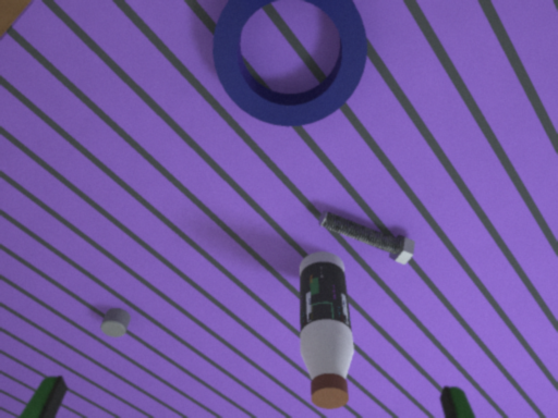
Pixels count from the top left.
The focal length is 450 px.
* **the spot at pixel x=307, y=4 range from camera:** 0.329 metres.
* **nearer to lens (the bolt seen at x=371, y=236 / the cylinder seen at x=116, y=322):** The bolt.
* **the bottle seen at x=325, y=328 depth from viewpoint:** 0.387 metres.
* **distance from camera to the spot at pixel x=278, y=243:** 0.463 metres.
